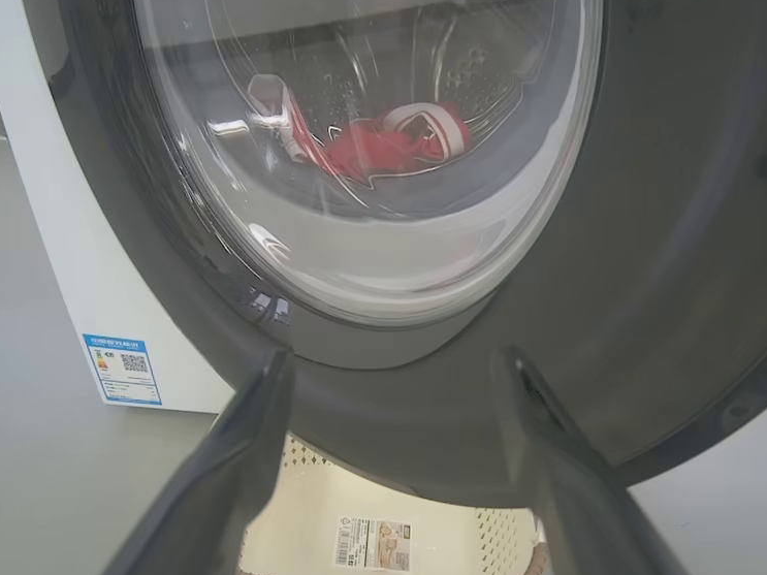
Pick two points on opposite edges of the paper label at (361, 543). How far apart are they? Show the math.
True size ≈ 8.2 cm
Opposite edges: (335, 541), (410, 547)
Apparent size = √((410 - 335)² + (547 - 541)²) = 75 px
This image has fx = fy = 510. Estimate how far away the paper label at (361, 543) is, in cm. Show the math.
Depth = focal length × true size / apparent size = 510 × 8.2 / 75 = 55.8 cm
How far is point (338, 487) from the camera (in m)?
0.60
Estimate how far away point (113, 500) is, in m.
0.55
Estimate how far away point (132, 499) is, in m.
0.56
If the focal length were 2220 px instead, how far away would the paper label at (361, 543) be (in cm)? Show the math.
Depth = focal length × true size / apparent size = 2220 × 8.2 / 75 = 242.7 cm
